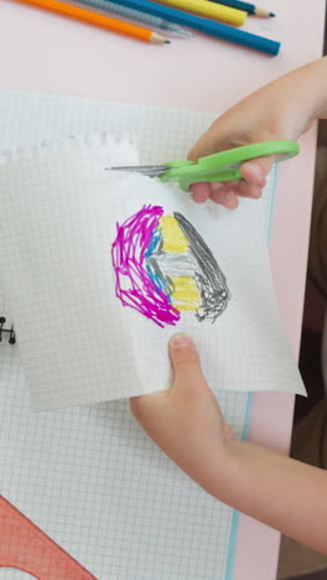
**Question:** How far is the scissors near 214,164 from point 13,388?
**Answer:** Approx. 231 mm.

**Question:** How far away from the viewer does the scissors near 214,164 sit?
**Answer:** Approx. 592 mm.

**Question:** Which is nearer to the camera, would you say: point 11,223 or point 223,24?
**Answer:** Point 11,223.

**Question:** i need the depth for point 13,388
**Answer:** Approx. 666 mm.

